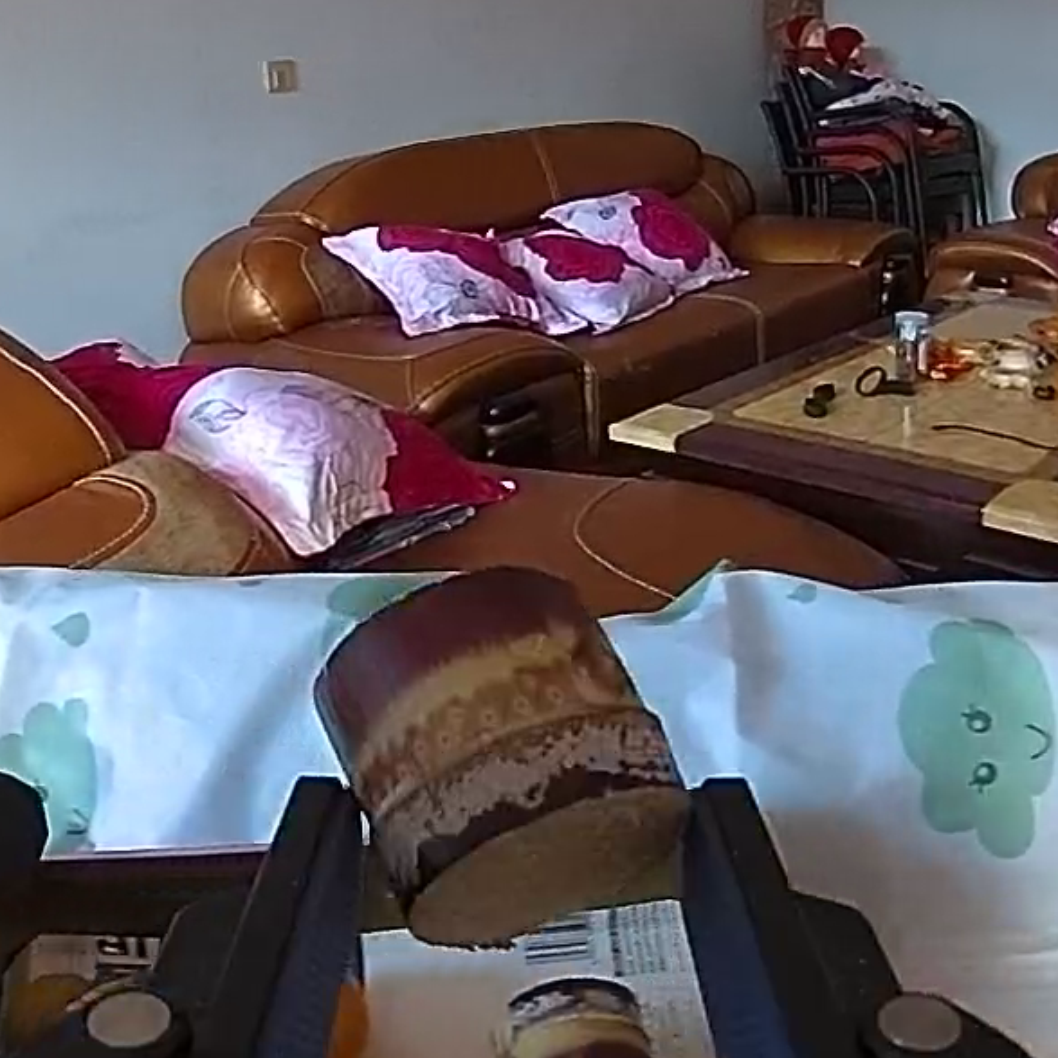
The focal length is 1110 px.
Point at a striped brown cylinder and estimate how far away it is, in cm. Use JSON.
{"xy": [514, 775], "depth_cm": 10.3}
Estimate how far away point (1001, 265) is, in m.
3.132
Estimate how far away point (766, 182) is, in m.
4.226
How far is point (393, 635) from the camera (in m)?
0.116
